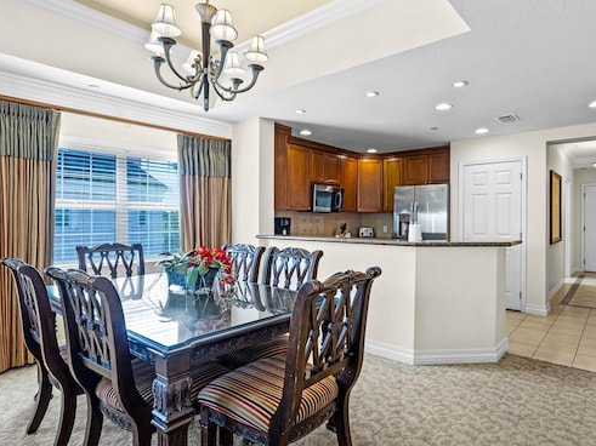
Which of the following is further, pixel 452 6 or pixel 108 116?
pixel 108 116

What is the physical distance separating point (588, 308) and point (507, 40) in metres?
4.41

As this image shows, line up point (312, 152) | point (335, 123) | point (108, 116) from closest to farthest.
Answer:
point (108, 116), point (335, 123), point (312, 152)

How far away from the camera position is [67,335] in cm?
177

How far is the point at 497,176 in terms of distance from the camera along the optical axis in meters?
4.97

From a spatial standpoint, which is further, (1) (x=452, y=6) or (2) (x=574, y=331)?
(2) (x=574, y=331)

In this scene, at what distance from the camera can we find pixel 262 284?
285 cm

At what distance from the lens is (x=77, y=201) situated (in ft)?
12.3

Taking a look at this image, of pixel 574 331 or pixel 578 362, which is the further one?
pixel 574 331

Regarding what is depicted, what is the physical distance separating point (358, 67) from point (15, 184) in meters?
2.89

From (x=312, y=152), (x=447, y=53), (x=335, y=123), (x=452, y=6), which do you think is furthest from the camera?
(x=312, y=152)

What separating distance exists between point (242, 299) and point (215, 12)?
1675mm

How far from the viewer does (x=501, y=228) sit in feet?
16.2

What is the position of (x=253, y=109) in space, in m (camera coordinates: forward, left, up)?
(4.05, 0.47, 1.22)

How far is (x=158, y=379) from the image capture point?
4.98ft

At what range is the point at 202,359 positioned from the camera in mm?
1617

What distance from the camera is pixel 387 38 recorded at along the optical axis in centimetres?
258

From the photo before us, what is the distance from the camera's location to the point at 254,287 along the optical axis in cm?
263

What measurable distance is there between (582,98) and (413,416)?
3242 millimetres

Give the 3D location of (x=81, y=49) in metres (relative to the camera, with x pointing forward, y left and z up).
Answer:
(3.08, 1.70, 1.38)

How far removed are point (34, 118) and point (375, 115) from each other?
317 centimetres

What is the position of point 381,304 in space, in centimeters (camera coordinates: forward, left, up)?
(341, -78, -75)

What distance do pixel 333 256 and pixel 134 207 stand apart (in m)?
2.19
